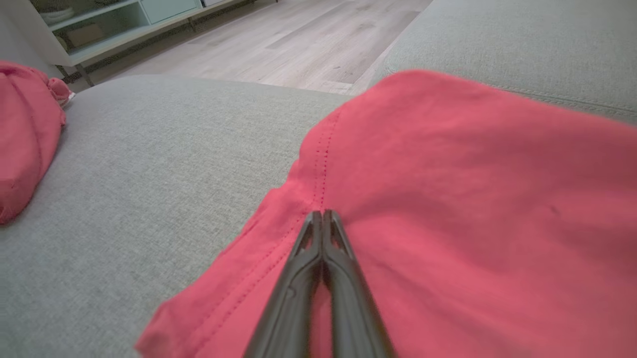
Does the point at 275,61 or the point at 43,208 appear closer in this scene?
the point at 43,208

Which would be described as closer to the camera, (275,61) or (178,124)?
(178,124)

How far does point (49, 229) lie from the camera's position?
5.84 inches

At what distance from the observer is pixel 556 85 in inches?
11.03

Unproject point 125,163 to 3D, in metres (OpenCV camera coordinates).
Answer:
(-0.149, -0.027, 0.186)

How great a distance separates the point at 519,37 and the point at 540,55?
5.0cm

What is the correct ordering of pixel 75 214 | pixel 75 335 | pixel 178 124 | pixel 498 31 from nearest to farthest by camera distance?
pixel 75 335 < pixel 75 214 < pixel 178 124 < pixel 498 31

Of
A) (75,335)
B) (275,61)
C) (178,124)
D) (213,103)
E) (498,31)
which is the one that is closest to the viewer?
(75,335)

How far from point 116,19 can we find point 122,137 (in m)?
2.148

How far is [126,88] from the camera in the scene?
334mm

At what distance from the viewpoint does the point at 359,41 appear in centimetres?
140.3

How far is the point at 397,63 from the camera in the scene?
369 millimetres

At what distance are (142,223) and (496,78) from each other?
402 millimetres

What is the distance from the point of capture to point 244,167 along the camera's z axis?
16.5 cm

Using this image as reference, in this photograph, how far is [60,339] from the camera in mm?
102

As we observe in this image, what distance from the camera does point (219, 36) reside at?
1.796 m

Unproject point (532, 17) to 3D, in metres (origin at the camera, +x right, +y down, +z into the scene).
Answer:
(0.331, -0.282, 0.358)

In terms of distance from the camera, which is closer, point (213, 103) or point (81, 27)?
point (213, 103)

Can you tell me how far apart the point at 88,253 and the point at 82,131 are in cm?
18.8

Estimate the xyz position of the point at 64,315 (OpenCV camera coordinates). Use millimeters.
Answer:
(-120, 55, 109)

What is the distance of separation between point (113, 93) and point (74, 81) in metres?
1.911

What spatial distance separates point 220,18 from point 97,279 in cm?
279.1

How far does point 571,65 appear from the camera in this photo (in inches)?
11.08
